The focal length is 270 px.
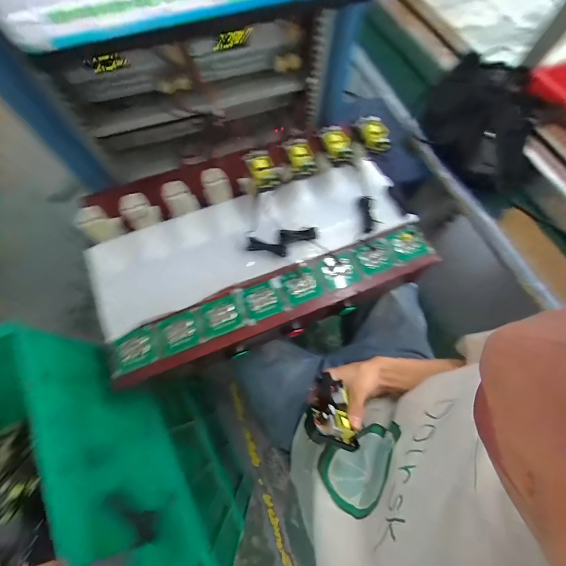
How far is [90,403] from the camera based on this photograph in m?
0.45

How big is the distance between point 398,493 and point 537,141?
0.69m

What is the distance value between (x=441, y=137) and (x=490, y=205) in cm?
22.4

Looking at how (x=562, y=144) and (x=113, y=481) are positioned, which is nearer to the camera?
(x=113, y=481)

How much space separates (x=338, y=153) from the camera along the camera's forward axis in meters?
0.48

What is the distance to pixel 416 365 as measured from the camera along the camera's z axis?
0.46m

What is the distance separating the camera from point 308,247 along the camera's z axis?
19.77 inches

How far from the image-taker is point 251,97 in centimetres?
62.1

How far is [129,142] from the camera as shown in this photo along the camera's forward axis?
0.65 meters

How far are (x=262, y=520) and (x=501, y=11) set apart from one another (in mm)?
1824

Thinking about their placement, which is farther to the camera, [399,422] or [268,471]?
[268,471]

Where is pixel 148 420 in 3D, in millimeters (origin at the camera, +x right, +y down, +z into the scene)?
(-282, 289, 573)

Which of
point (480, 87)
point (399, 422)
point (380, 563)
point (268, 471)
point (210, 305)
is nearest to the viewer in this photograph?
point (380, 563)

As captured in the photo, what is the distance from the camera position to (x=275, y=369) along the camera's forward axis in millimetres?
641

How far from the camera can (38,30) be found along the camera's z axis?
31.1 centimetres

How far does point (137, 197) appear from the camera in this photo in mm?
486

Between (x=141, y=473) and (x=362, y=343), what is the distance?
0.51m

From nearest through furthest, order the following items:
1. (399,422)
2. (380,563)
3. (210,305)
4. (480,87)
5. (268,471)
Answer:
(380,563) → (399,422) → (210,305) → (480,87) → (268,471)

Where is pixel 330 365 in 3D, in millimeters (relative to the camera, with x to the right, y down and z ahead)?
(115, 203, 670)

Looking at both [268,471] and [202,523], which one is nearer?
[202,523]

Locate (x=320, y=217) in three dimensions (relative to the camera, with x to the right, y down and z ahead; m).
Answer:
(0.075, -0.129, 0.540)

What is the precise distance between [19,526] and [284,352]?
22.79 inches

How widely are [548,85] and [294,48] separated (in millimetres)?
532
